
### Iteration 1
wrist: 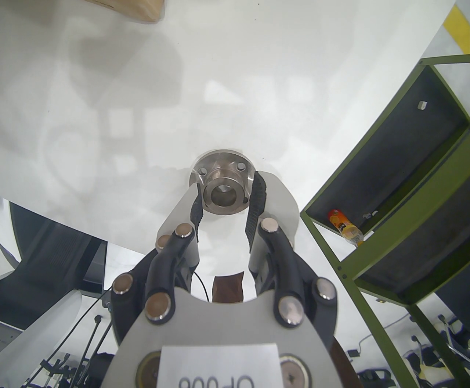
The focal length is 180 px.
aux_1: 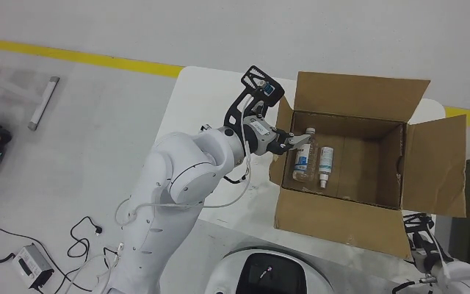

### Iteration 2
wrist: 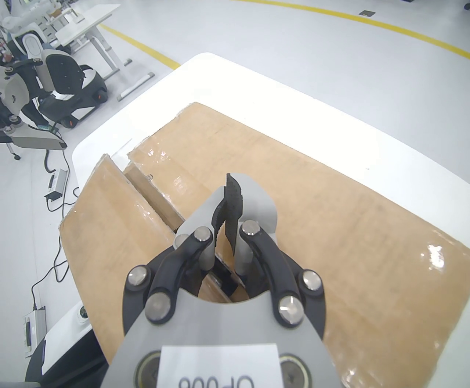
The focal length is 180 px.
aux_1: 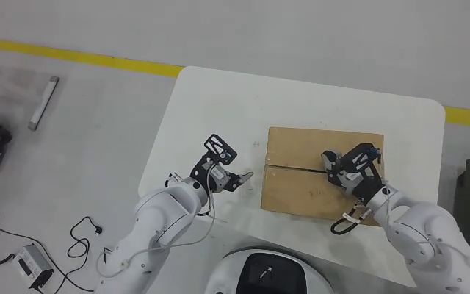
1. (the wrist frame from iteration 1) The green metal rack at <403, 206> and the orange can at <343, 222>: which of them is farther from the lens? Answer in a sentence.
The orange can is the farther one.
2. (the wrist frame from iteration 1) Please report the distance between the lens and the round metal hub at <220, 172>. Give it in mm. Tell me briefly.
Looks like 126mm.
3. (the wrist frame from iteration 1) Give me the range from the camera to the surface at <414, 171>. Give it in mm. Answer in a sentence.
I'd say 664mm.
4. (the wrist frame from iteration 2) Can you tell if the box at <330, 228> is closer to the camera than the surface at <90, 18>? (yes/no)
Yes.
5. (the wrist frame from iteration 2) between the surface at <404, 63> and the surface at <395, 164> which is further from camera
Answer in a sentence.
That would be the surface at <404, 63>.
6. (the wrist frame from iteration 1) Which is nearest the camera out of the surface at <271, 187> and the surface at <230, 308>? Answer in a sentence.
The closer one is the surface at <230, 308>.
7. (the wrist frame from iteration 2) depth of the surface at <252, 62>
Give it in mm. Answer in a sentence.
The surface at <252, 62> sits about 1481mm away.
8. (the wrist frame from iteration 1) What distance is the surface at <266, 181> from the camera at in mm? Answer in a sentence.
It's roughly 109mm from the lens.
